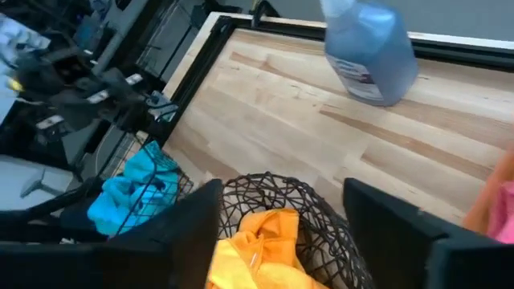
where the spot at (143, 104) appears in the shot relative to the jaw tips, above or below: above
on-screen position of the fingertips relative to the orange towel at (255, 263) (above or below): above
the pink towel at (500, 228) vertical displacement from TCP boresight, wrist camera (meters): 0.122 down
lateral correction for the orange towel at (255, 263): left
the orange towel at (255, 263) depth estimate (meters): 0.364
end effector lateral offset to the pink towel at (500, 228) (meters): 0.243 to the right
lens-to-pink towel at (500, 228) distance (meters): 0.273
